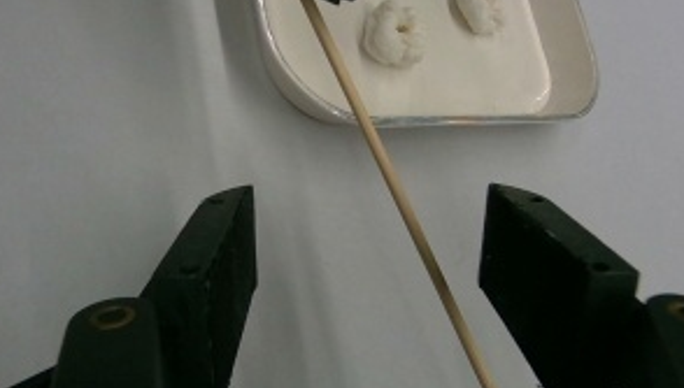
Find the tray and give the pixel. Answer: (568,61)
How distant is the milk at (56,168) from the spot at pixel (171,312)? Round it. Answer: No milk in view, so I can't say.
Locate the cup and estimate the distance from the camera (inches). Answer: I can't see the cup here.
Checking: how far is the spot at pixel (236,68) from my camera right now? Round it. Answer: That's 6 inches.
